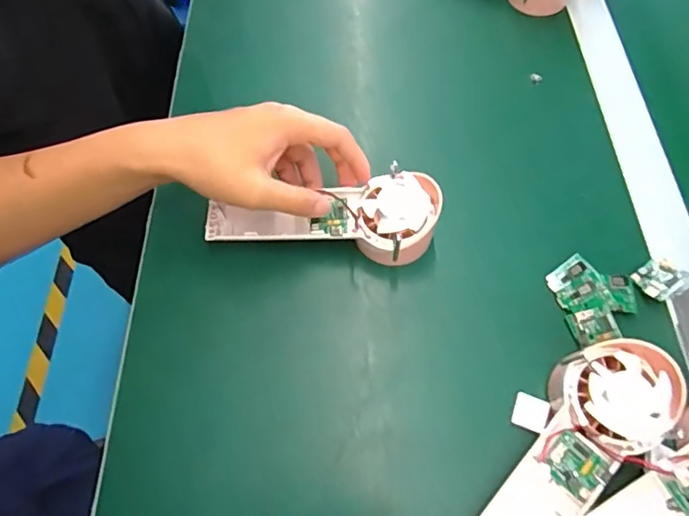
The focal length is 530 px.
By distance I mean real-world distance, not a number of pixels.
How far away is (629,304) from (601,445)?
0.111 m

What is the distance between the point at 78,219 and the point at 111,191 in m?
0.041

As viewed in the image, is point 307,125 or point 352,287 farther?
point 352,287

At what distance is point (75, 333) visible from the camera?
115.7 centimetres

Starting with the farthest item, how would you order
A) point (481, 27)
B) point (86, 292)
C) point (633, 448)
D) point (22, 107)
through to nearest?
1. point (86, 292)
2. point (481, 27)
3. point (22, 107)
4. point (633, 448)

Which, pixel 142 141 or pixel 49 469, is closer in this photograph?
pixel 142 141

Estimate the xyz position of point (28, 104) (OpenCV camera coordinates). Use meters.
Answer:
(-0.251, -0.122, 0.404)

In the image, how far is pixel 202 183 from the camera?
0.348m

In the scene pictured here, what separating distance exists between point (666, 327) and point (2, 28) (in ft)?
1.701

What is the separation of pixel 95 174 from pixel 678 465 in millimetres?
395

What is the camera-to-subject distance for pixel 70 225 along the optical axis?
0.371 meters

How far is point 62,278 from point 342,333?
3.452ft

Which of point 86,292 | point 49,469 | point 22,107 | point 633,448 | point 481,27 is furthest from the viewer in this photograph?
point 86,292

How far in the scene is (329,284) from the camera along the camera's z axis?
430mm

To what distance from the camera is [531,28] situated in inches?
21.26

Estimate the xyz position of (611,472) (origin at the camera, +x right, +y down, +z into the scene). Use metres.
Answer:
(0.156, 0.124, 0.325)

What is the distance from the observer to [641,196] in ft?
1.451

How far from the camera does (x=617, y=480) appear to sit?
0.322 m

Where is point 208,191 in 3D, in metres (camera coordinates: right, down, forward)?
(-0.092, -0.046, 0.351)

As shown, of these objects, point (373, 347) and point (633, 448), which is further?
point (373, 347)

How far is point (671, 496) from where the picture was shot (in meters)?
0.321

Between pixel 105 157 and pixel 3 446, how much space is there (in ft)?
0.993

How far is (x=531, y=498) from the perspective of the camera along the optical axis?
32.3cm
